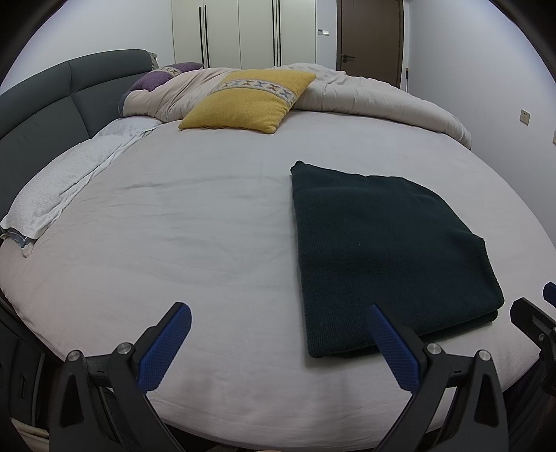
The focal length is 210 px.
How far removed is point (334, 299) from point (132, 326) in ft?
0.657

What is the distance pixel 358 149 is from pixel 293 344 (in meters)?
0.472

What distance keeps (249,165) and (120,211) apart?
10.89 inches

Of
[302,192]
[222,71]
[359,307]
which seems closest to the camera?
[359,307]

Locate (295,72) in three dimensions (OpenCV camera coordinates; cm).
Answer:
(6.7, -64.5, 63.1)

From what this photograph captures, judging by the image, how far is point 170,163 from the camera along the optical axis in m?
0.456

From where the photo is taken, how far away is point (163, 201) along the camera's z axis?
13.18 inches

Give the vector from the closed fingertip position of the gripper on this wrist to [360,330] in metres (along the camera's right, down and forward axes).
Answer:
(0.063, 0.034, 0.013)

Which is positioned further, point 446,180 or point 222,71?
point 222,71

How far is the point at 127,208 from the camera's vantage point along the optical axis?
0.333 metres

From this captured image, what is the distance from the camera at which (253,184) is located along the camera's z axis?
350mm

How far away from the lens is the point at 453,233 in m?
0.200

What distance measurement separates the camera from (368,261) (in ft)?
0.609

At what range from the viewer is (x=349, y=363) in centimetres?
14.6

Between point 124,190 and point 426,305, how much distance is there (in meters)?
0.571

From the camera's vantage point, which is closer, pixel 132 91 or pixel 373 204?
pixel 373 204

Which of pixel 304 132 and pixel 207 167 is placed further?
pixel 304 132

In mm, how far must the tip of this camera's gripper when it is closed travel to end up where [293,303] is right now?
68

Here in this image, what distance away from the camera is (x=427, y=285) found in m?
0.162

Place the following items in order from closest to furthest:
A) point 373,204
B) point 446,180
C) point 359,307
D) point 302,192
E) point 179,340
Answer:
1. point 179,340
2. point 359,307
3. point 373,204
4. point 302,192
5. point 446,180

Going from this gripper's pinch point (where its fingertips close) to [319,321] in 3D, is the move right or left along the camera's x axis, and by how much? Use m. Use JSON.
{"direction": "right", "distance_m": 0.033}

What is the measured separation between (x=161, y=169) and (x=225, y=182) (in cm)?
21.7

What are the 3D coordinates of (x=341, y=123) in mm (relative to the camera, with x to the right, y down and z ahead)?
(221, -407, 641)

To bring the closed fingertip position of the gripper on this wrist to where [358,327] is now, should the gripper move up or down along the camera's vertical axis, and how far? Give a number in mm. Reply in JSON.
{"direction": "down", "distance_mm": 31}

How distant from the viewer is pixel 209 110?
61.5 centimetres

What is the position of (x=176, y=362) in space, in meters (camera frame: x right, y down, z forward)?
(-0.087, 0.105, 0.148)

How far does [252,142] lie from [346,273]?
448 mm
